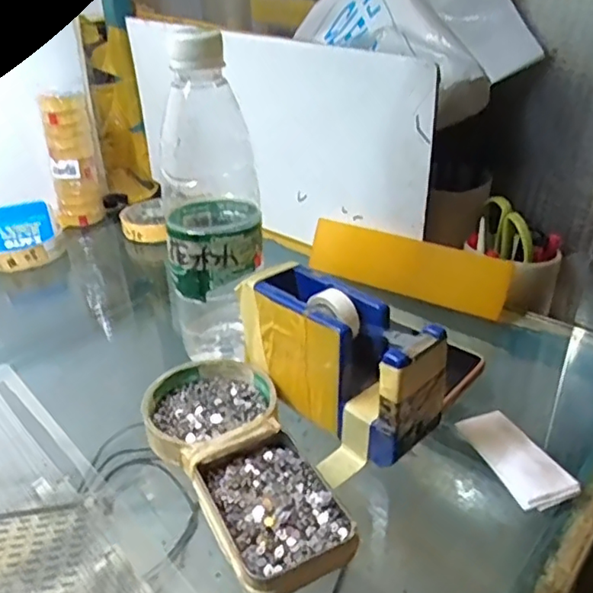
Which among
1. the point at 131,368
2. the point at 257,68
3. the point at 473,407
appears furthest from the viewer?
the point at 131,368

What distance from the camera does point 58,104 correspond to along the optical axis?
631 millimetres

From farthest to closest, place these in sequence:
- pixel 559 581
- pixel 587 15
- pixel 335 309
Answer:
pixel 587 15 > pixel 335 309 > pixel 559 581

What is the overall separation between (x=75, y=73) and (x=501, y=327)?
0.540 metres

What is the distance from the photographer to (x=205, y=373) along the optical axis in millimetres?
406

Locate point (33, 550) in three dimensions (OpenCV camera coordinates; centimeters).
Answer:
(-13.5, 13.0, 29.9)

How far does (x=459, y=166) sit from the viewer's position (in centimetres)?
59.0

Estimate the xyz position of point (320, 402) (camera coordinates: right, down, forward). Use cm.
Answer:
(1.5, 6.6, 36.0)

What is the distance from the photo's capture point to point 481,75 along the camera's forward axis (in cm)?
50.1

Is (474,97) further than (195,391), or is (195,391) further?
(474,97)

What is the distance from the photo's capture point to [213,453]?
33.2 centimetres

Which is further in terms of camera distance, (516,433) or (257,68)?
(257,68)

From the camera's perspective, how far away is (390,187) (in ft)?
1.701

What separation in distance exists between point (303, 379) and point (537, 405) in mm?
371

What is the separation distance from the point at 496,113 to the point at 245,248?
12.02 inches

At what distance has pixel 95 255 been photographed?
74.1cm

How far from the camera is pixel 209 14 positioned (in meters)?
0.855

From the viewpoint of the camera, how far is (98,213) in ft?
2.301

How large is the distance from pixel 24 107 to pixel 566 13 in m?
0.556

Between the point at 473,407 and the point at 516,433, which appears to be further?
the point at 473,407

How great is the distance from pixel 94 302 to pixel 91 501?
47.5cm

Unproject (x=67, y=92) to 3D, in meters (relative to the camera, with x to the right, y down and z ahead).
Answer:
(-0.250, -0.222, 0.636)

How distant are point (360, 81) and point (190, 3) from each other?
517mm
